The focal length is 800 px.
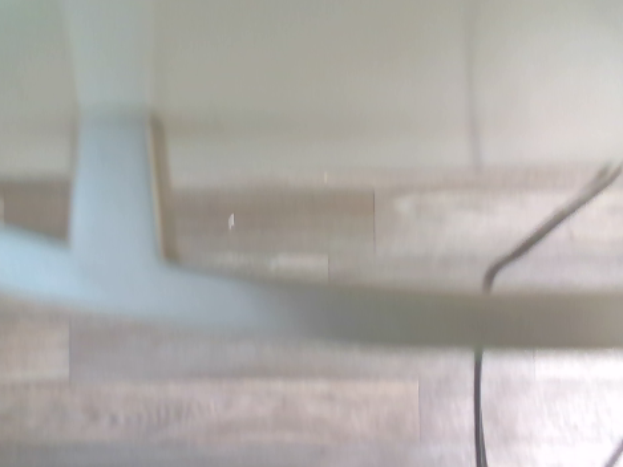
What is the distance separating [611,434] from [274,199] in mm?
427

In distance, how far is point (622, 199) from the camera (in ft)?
2.811

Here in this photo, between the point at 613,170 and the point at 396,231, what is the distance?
0.770 feet

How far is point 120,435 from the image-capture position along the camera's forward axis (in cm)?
84.4

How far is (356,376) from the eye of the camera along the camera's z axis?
849 mm

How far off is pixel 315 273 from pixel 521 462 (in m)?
0.289

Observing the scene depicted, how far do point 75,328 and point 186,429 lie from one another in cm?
15.8

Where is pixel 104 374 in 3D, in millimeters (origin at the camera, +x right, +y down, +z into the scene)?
(-217, 148, 844)

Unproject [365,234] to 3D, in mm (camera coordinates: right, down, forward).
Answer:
(58, 1, 852)

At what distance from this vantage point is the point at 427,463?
0.849 meters

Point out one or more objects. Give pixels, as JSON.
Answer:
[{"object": "handle", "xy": [396, 307]}]

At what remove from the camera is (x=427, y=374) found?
0.851 metres

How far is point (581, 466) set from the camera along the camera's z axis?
0.852 meters

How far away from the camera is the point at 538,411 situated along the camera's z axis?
0.852m

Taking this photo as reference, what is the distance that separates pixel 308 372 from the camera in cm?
84.9
